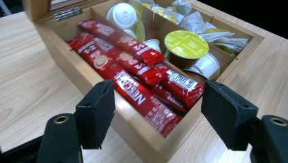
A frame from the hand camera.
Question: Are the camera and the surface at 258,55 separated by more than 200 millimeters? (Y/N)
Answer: Y

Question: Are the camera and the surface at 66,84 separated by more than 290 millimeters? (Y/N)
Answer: N

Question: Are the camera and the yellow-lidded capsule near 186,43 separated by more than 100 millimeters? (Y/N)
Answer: Y

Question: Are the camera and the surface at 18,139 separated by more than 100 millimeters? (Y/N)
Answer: Y

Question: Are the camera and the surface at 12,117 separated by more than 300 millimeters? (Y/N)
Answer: N

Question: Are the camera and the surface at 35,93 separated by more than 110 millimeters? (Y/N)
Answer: Y

